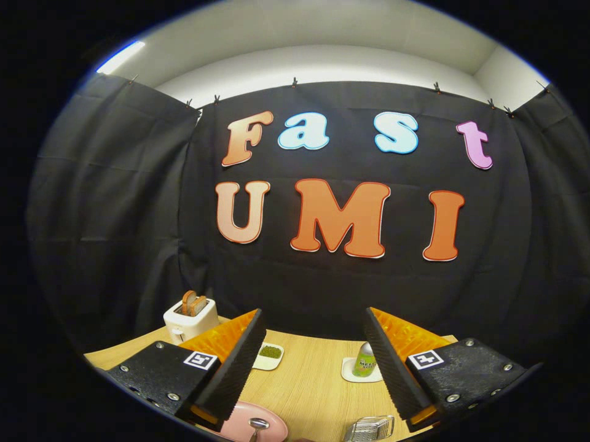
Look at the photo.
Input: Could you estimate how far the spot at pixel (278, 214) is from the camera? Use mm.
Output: ~812 millimetres.
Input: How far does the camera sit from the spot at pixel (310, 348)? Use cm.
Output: ~55 centimetres.
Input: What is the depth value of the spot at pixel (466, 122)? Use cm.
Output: ~55 centimetres.
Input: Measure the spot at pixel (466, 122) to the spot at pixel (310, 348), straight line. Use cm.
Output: ~125 centimetres.
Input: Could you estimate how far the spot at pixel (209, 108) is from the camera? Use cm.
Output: ~104 centimetres.
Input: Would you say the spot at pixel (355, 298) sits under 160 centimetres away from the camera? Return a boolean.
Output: True
